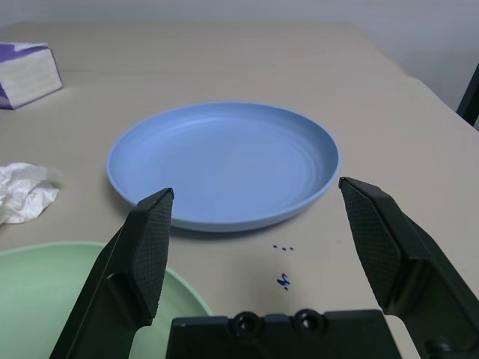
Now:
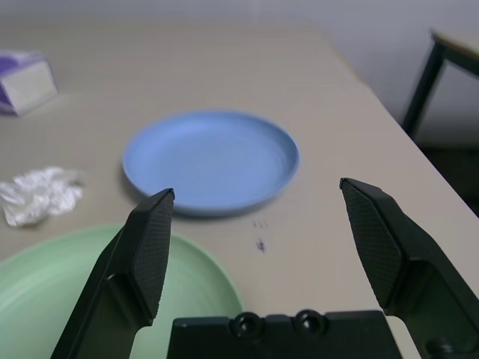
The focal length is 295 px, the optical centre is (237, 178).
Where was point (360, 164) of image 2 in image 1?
[420, 169]
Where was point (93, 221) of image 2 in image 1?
[58, 232]
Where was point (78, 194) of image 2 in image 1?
[49, 197]
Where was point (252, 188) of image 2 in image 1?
[274, 196]
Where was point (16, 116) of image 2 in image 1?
[10, 109]
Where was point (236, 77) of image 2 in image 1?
[261, 72]
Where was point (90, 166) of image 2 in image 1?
[75, 164]
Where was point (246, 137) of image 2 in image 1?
[269, 134]
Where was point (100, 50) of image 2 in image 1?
[117, 48]
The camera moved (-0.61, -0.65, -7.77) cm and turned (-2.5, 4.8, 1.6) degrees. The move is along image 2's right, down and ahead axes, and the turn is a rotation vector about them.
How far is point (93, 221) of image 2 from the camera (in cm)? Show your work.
Match in image 1: (58, 232)
Lens distortion: small
Corrected for the turn = (58, 232) rotated by (2.5, -4.8, -1.6) degrees = (25, 227)
Disparity in x = 25 - 93 = -68 px
Pixels from centre = 25 - 237 = -212 px
Depth = (focal length * move right - pixels from centre * move ahead) / disparity = (295 * (-0.61) - (-212) * (-7.77)) / (-68) = (-179.95 - 1647.24) / (-68) = -1827.19 / (-68) = 26.9 cm
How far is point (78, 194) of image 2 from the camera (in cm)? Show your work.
Match in image 1: (49, 197)
Lens distortion: small
Corrected for the turn = (49, 197) rotated by (2.5, -4.8, -1.6) degrees = (13, 191)
Disparity in x = 13 - 78 = -65 px
Pixels from centre = 13 - 237 = -224 px
Depth = (focal length * move right - pixels from centre * move ahead) / disparity = (295 * (-0.61) - (-224) * (-7.77)) / (-65) = (-179.95 - 1740.48) / (-65) = -1920.43 / (-65) = 29.5 cm
